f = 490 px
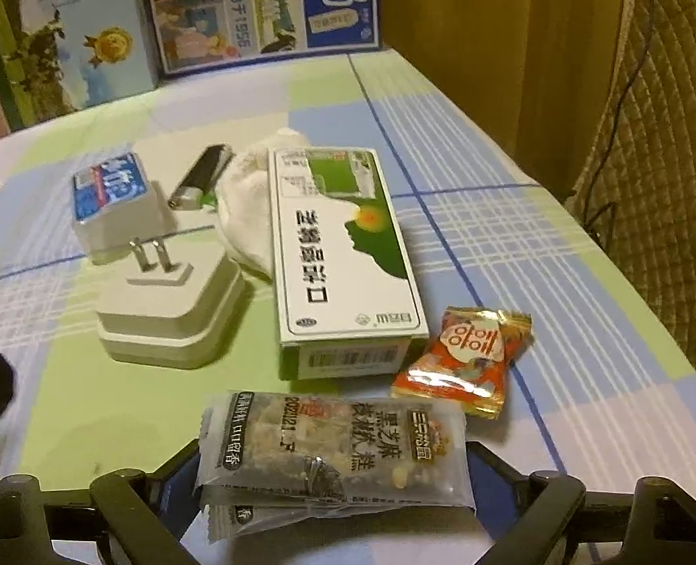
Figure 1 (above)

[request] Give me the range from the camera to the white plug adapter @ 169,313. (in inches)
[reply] About 8.2 inches
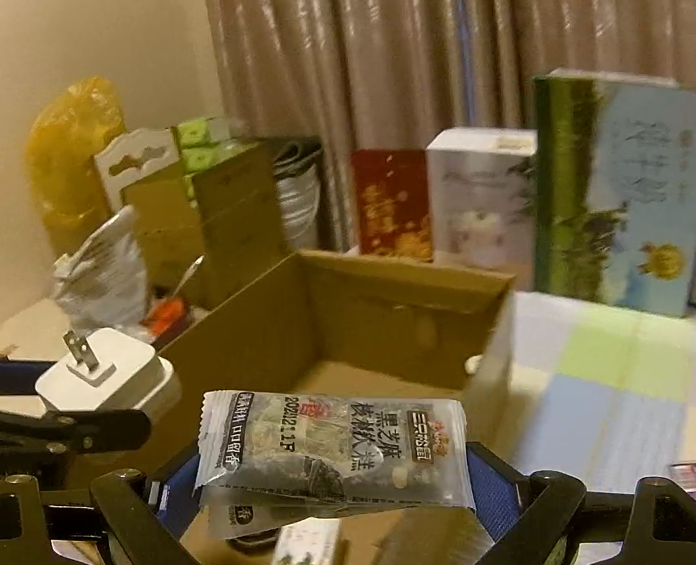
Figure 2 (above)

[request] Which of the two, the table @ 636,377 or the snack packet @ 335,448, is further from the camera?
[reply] The table
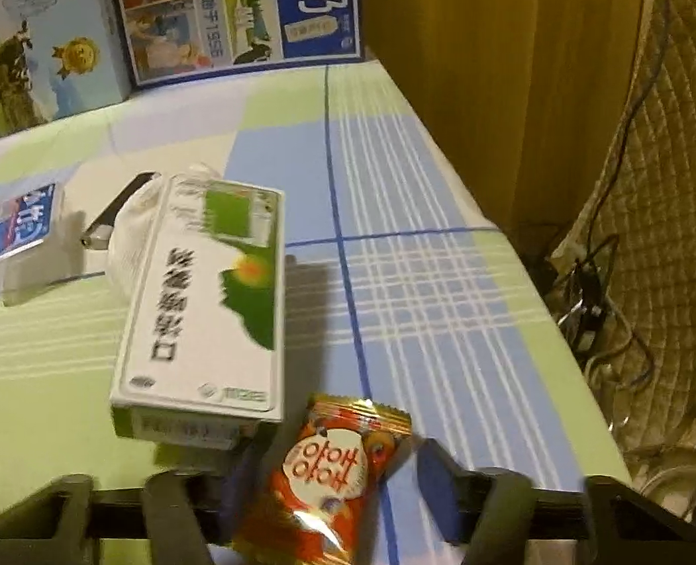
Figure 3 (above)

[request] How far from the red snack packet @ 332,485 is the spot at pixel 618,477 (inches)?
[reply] About 4.3 inches
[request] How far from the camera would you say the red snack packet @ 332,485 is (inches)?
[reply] About 5.5 inches
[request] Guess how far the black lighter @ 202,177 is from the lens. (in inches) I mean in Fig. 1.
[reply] About 13.5 inches
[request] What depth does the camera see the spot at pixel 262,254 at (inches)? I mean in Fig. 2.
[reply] About 58.5 inches
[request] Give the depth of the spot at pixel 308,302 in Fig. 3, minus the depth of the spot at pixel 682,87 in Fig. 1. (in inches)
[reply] -12.5 inches
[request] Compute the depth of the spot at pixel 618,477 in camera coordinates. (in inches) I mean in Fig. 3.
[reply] About 6.1 inches
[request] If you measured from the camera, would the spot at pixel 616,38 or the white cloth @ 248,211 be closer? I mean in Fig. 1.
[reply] The white cloth @ 248,211
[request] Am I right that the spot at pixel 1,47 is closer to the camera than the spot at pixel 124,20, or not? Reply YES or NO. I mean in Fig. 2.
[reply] YES
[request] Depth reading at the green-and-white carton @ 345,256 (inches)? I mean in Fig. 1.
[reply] About 8.0 inches
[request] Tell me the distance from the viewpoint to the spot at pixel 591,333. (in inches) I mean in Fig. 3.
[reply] About 22.1 inches
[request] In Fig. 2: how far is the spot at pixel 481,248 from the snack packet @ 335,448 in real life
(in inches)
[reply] About 21.0 inches
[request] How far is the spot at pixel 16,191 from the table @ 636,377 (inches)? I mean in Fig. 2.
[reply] About 68.2 inches
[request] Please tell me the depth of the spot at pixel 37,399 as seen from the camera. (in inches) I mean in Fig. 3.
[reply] About 7.8 inches
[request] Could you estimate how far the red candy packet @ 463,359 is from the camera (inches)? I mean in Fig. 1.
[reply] About 7.3 inches
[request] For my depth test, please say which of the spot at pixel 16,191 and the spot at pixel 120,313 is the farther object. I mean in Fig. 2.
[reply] The spot at pixel 16,191
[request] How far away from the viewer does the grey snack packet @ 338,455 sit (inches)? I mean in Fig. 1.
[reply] About 4.7 inches
